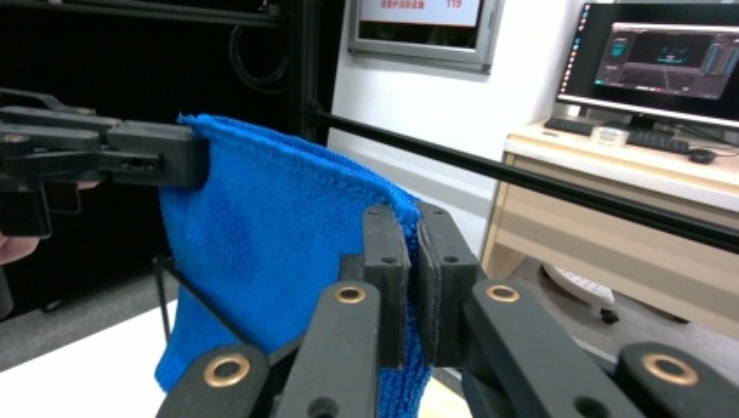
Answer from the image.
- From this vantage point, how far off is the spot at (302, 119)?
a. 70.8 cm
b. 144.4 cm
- b. 144.4 cm
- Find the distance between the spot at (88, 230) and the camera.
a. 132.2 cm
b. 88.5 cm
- a. 132.2 cm
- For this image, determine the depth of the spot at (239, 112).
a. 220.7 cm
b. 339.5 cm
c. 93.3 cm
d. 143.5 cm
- d. 143.5 cm
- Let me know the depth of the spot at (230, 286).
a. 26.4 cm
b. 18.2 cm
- b. 18.2 cm
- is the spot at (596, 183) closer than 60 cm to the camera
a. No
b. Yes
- a. No
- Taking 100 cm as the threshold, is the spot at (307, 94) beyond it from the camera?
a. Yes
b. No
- a. Yes
